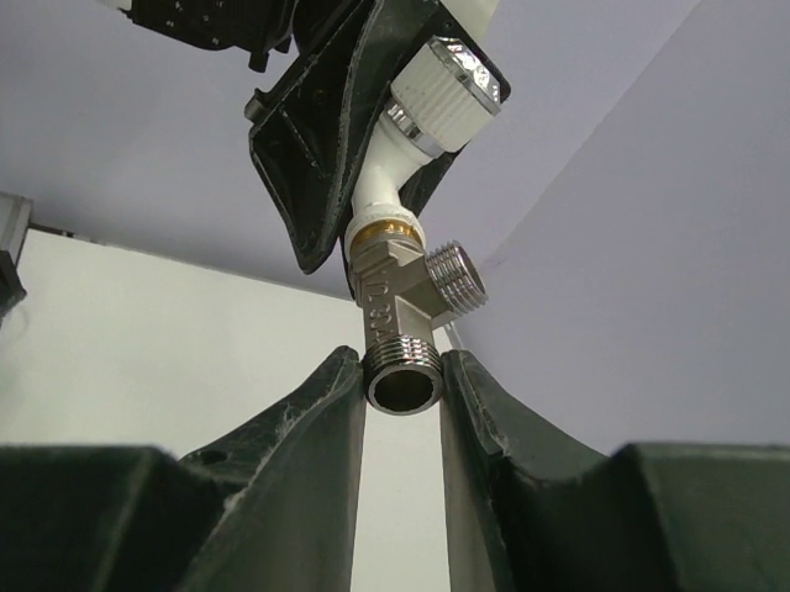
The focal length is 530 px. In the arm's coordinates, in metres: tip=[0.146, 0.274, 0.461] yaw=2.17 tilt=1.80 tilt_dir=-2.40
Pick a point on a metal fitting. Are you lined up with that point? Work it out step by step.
Metal fitting: pixel (417, 289)
Spot straight below the gripper: (403, 358)
Error right in the image ≈ -0.006 m, ignoring height (the point only appears right of the landing spot because of the viewpoint)
Error up in the image ≈ 0.008 m
Image right, in the arm's axes = (cos(yaw), sin(yaw)) = (cos(2.17), sin(2.17)) = (-0.564, 0.826)
Image up, in the arm's axes = (-sin(yaw), cos(yaw)) = (-0.826, -0.564)
Move = error right * image right + error up * image up = -0.006 * (-0.564, 0.826) + 0.008 * (-0.826, -0.564) = (-0.003, -0.009) m
Target = tip + move = (0.146, 0.274) + (-0.003, -0.009) = (0.143, 0.265) m
Length of the move = sqrt((-0.003)^2 + (-0.009)^2) = 0.009 m
Lined up (within 0.02 m)? 0.009 < 0.02, so yes
